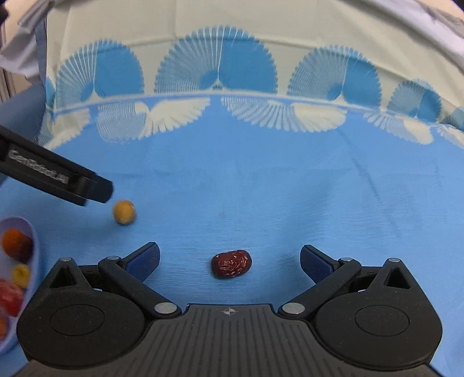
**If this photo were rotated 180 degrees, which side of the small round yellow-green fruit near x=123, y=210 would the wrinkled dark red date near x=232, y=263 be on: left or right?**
left

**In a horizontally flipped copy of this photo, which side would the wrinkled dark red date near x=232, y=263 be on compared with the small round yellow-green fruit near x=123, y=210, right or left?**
left

